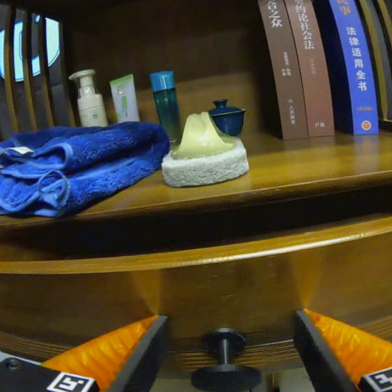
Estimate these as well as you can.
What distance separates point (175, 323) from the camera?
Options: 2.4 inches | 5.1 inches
5.1 inches
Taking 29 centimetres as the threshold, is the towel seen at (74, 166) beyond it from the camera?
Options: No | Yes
No
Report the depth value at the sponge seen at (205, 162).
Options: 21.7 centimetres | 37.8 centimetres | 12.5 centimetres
21.7 centimetres
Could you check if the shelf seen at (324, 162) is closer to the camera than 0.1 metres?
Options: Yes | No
No
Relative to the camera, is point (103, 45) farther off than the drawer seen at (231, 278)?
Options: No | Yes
Yes
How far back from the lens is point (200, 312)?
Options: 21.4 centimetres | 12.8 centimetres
12.8 centimetres
